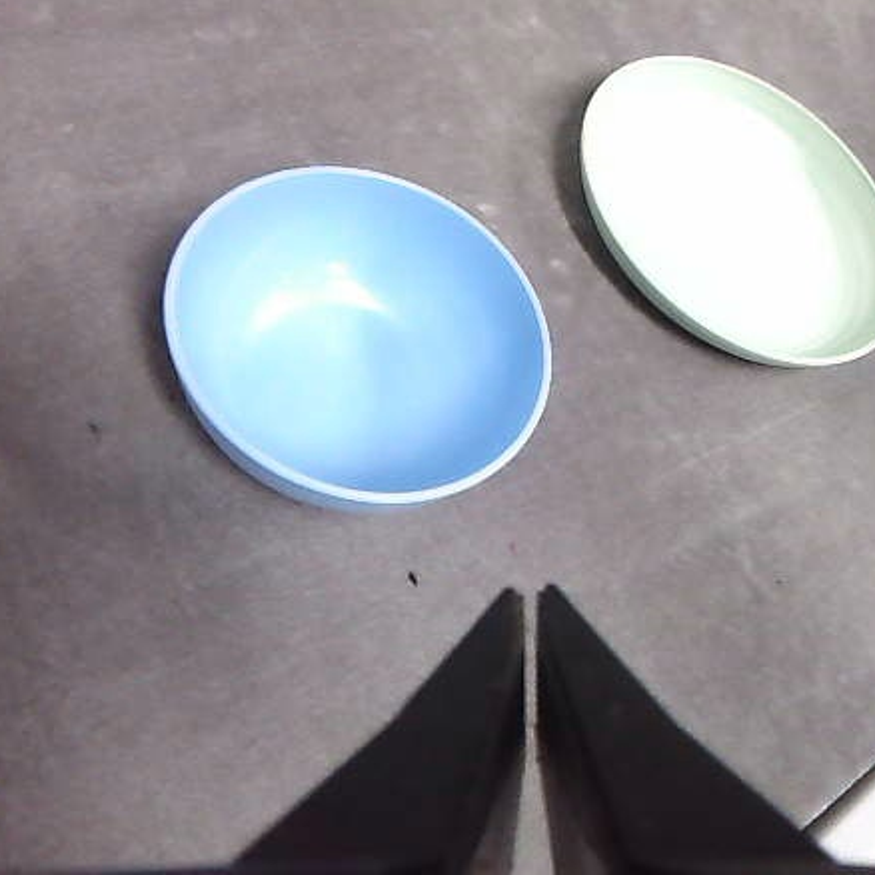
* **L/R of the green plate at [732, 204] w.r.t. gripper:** Right
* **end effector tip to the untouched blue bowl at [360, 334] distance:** 263 millimeters
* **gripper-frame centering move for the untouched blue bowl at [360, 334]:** 71 millimeters to the left; 35 millimeters down
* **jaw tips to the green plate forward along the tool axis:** 413 millimeters
